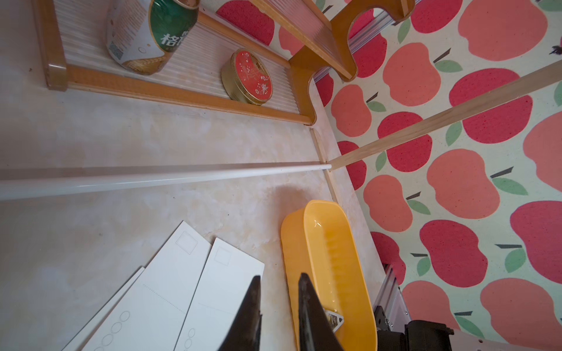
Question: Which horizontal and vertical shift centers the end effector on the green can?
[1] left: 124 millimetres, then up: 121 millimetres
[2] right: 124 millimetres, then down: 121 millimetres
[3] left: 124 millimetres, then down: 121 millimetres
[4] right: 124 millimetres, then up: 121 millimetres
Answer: 1

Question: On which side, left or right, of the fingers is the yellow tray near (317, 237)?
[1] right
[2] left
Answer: 1

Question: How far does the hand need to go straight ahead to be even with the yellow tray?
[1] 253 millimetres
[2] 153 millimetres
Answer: 1

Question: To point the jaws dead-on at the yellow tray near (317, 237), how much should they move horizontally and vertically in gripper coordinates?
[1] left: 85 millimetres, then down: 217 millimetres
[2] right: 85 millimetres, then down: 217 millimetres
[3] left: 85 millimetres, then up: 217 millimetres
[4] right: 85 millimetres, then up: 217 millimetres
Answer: 2

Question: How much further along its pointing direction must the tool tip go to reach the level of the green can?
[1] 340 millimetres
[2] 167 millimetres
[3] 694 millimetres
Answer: 2

